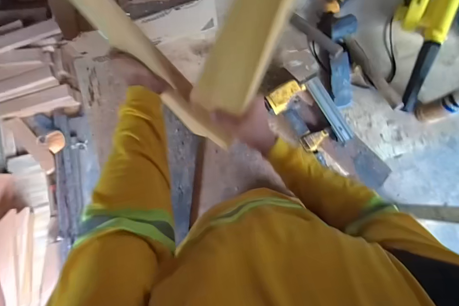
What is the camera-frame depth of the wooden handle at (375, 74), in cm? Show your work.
Edges: (345, 39), (400, 108)
Real size across the view ≈ 25.9 cm
Size in pixels = √((400 - 345)² + (108 - 39)²) = 88 px
Focal length ≈ 260 px
Distance from the camera = focal length × real size / size in pixels = 260 × 25.9 / 88 = 76.5 cm
